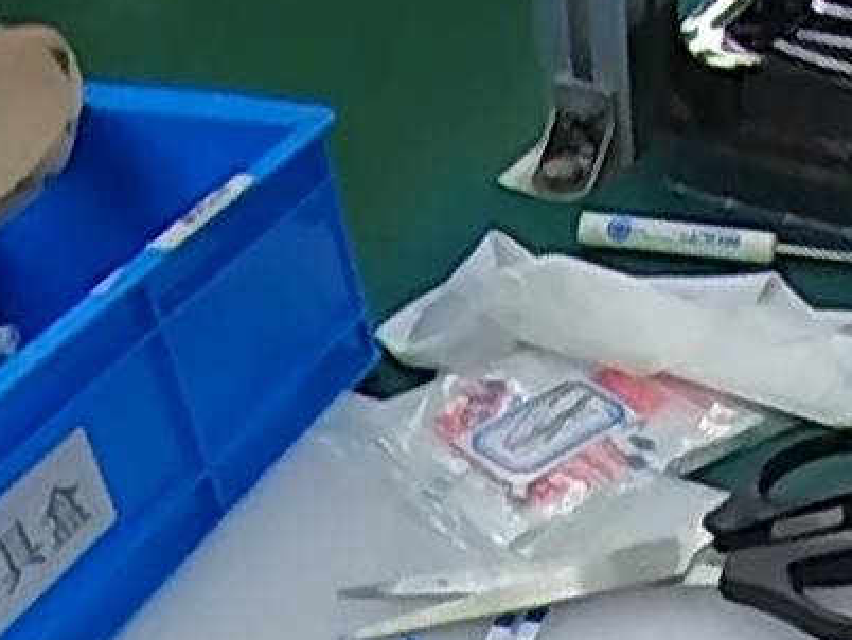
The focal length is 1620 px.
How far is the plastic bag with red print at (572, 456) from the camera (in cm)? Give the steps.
Endpoints: (372, 432), (784, 422)
Actual span: about 12.2 cm
Span in pixels = sqrt((784 - 372)^2 + (432 - 422)^2) = 412 px
Distance from the camera = focal length * actual span / span in pixels = 1620 * 12.2 / 412 = 48.0 cm
